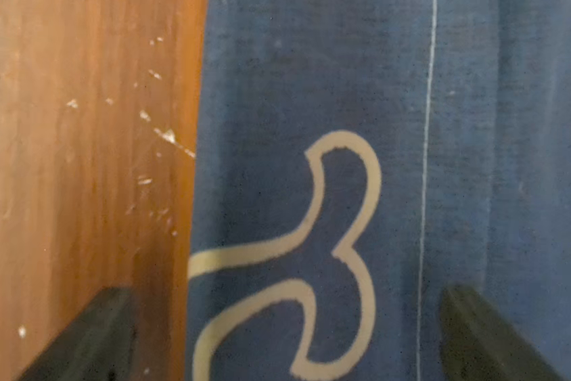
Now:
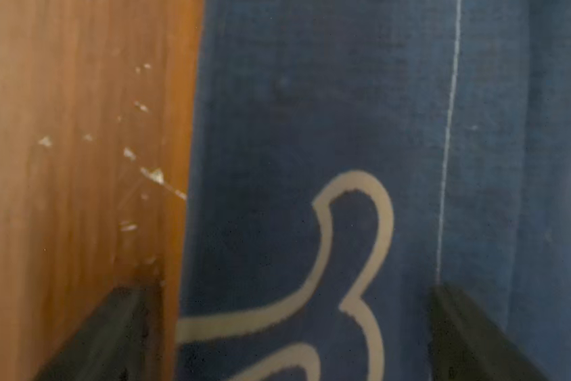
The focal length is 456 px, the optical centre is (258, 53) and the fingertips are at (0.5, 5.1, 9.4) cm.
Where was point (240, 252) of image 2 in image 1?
[243, 192]
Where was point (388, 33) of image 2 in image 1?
[372, 9]
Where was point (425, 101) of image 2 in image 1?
[407, 70]
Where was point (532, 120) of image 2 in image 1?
[503, 85]
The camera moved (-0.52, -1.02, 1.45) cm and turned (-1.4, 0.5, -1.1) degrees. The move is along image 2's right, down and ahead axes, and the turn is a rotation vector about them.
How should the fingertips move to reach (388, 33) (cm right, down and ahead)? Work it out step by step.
Same point in image 1: (372, 9)
Lens distortion: small
Without the rotation = (372, 9) rotated by (1.4, -0.5, 1.1) degrees = (369, 0)
Parallax in y = 0 - 33 = -33 px
Pixels from centre = 0 - 53 = -53 px
Depth = (focal length * move down - pixels from centre * move ahead) / parallax = (456 * (-1.02) - (-53) * 1.45) / (-33) = (-465.12 - (-76.85)) / (-33) = -388.27 / (-33) = 11.8 cm
Right of the camera = (x - centre x) * depth / focal length = (388 - 258) * 11.8 / 456 = 3.4 cm
Down from the camera = (y - centre y) * depth / focal length = (33 - 53) * 11.8 / 456 = -0.5 cm
Offset = (right, down, depth) - fingertips = (3.4, -0.5, 11.8) - (0.5, 5.1, 9.4) = (2.9, -5.6, 2.4) cm
If I closed now, would that point be between the fingertips? no
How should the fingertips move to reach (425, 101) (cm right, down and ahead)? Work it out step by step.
Same point in image 1: (407, 70)
Lens distortion: small
Without the rotation = (407, 70) rotated by (1.4, -0.5, 1.1) degrees = (402, 62)
Parallax in y = 62 - 101 = -39 px
Pixels from centre = 62 - 53 = 9 px
Depth = (focal length * move down - pixels from centre * move ahead) / parallax = (456 * (-1.02) - 9 * 1.45) / (-39) = (-465.12 - 13.05) / (-39) = -478.17 / (-39) = 12.3 cm
Right of the camera = (x - centre x) * depth / focal length = (425 - 258) * 12.3 / 456 = 4.5 cm
Down from the camera = (y - centre y) * depth / focal length = (101 - 53) * 12.3 / 456 = 1.3 cm
Offset = (right, down, depth) - fingertips = (4.5, 1.3, 12.3) - (0.5, 5.1, 9.4) = (4.0, -3.8, 2.9) cm
If I closed now, would that point be between the fingertips? no
